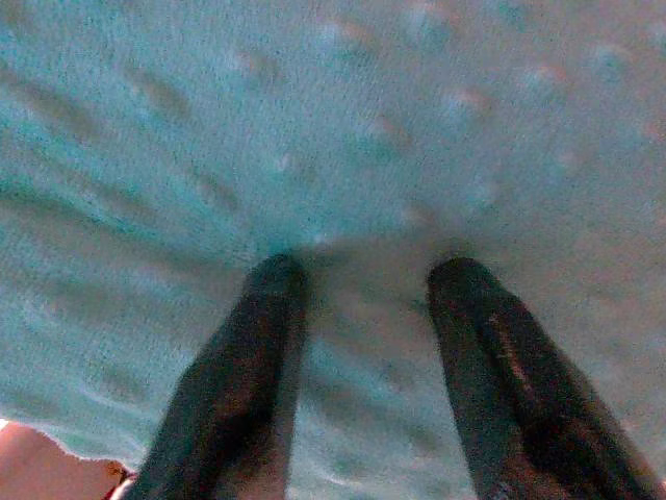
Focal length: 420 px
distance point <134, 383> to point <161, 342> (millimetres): 12
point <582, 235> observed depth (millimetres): 102
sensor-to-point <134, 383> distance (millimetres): 96
